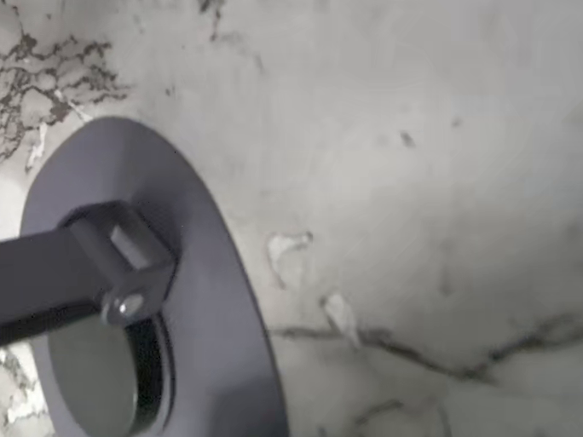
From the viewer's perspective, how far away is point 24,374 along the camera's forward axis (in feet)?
0.485

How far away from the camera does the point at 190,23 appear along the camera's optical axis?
86 millimetres

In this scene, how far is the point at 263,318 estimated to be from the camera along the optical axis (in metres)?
0.088

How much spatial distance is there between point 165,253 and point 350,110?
0.135 feet

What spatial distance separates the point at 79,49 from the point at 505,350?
3.44 inches

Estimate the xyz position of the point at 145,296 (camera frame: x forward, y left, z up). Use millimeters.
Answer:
(95, 25, -12)

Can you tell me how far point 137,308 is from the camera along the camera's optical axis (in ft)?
0.308

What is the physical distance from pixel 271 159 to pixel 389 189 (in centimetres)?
1.8

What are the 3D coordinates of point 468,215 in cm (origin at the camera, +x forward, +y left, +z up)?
(6.6, -1.8, 0.1)

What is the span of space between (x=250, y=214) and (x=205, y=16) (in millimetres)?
29

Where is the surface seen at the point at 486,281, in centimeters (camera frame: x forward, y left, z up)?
(6.6, -2.0, -0.6)

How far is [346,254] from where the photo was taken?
0.077m

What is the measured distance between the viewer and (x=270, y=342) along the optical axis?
8.8 centimetres

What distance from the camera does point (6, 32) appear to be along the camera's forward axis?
4.90 inches

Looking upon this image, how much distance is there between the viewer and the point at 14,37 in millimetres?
123

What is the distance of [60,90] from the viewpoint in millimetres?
114
